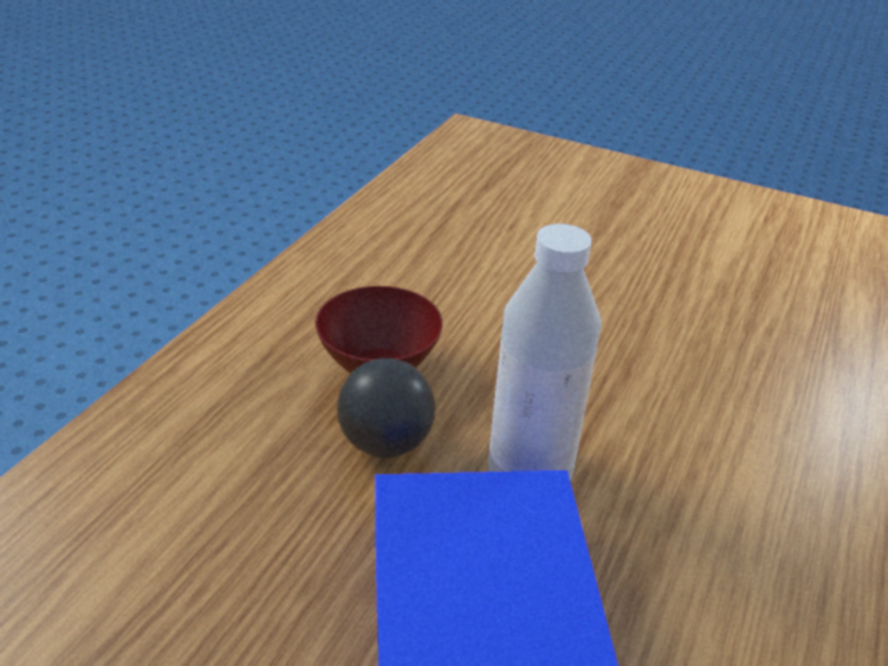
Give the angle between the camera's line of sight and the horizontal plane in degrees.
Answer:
About 37°
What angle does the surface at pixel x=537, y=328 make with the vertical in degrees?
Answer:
About 24°
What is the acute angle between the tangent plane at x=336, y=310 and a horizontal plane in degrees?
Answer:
About 69°
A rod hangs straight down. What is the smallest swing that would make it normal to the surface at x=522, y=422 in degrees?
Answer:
About 90°
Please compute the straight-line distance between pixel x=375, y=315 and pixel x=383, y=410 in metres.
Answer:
About 0.15 metres
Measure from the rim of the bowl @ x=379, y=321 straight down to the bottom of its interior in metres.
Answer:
About 0.04 metres
